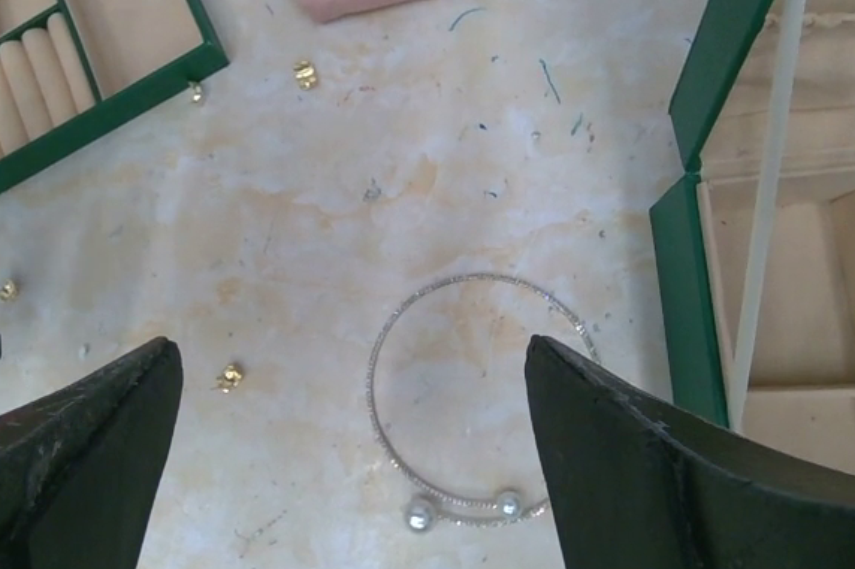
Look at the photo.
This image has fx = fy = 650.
If the camera stays put, does the green wooden compartment box at 23,32 need to go right or left to end up horizontally centred? right
After the gripper moves 0.1 meters in its pointing direction, are the fingertips short of the point level with the green wooden compartment box at 23,32? Answer yes or no. Yes.
